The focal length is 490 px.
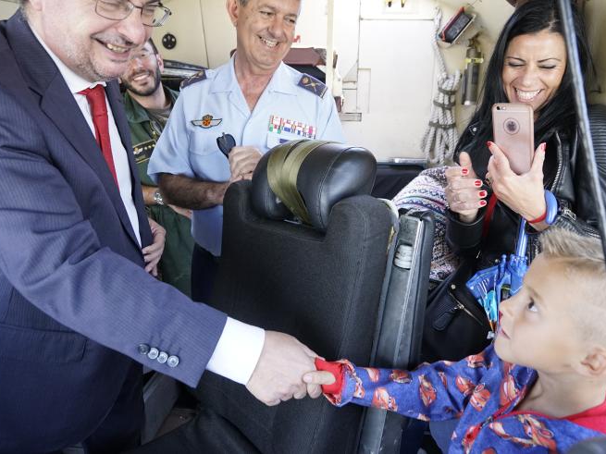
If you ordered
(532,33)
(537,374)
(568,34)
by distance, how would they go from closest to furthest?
1. (568,34)
2. (537,374)
3. (532,33)

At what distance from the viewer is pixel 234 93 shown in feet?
6.16

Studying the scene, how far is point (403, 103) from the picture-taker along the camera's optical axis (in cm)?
466

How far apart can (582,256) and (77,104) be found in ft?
3.17

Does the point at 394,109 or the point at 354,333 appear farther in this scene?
the point at 394,109

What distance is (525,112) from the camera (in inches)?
41.4

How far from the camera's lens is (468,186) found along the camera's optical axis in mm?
1249

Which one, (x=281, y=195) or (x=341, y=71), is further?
(x=341, y=71)

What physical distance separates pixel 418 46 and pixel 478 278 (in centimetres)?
378

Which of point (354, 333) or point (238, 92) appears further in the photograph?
point (238, 92)

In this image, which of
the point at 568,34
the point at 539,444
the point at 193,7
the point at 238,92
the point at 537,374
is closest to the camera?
the point at 568,34

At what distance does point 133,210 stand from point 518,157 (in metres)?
0.98

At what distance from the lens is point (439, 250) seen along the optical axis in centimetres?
149

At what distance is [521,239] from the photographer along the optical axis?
3.91 ft

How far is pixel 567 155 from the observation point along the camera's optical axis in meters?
1.21

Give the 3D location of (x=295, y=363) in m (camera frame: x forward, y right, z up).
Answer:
(0.89, -0.01, -0.25)

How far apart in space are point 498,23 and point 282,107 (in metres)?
2.65

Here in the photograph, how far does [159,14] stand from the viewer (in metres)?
3.37

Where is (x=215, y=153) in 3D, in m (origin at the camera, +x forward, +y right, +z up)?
(1.86, -0.33, 0.28)

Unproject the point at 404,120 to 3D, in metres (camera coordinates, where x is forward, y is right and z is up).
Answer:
(4.71, 0.99, 1.03)

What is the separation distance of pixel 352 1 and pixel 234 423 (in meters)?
4.16

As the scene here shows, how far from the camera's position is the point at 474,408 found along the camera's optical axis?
0.97 m

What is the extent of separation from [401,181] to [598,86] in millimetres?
2643
